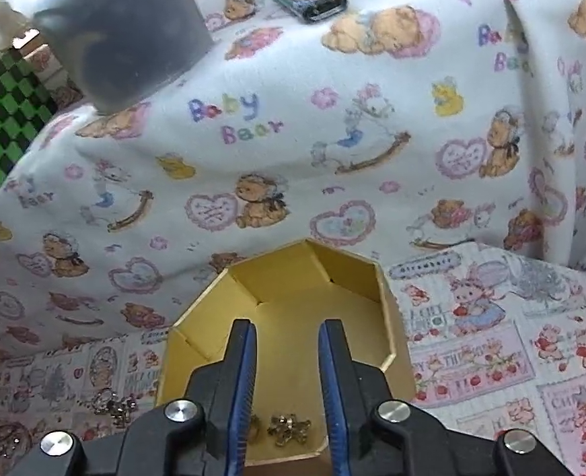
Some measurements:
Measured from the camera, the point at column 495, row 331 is 19cm away.
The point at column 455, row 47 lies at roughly 15cm from the camera.
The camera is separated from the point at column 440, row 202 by 22cm.
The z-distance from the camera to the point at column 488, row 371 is 18cm.
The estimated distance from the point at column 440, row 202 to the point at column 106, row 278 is 21cm.
